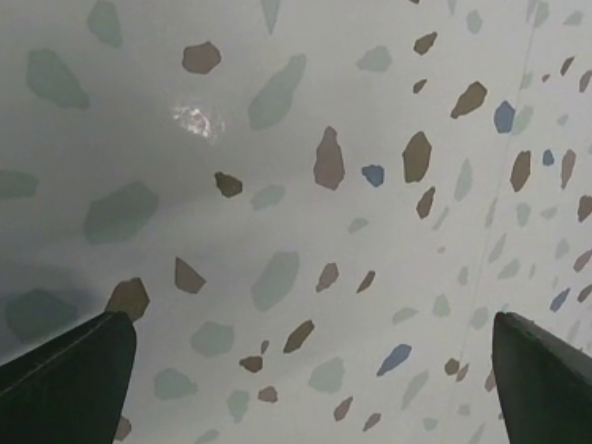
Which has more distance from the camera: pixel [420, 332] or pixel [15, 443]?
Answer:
Pixel [420, 332].
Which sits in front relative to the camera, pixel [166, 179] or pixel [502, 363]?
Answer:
Pixel [502, 363].
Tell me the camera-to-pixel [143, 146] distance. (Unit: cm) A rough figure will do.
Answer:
15 cm.
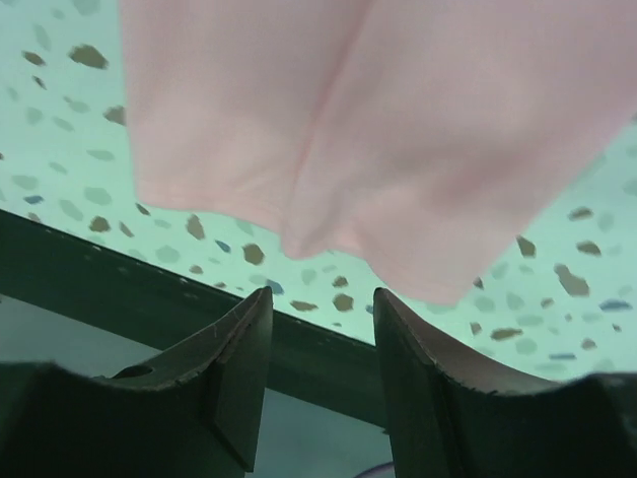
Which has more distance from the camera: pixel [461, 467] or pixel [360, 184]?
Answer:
Pixel [360, 184].
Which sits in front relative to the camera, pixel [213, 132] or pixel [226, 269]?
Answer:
Pixel [213, 132].
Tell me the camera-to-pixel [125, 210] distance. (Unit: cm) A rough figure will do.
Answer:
26 cm.
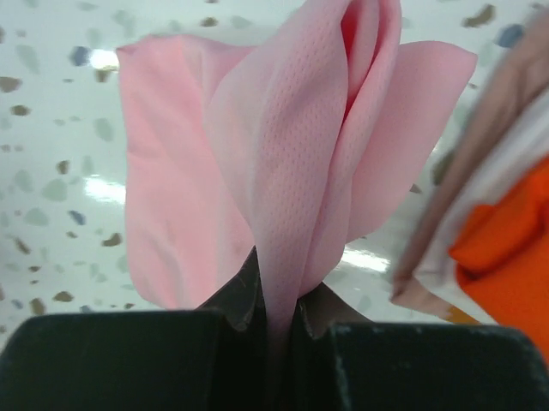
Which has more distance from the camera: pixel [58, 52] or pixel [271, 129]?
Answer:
Pixel [58, 52].
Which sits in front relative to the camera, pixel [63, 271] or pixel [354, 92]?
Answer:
Pixel [354, 92].
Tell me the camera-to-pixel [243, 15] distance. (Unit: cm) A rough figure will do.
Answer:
23 cm.
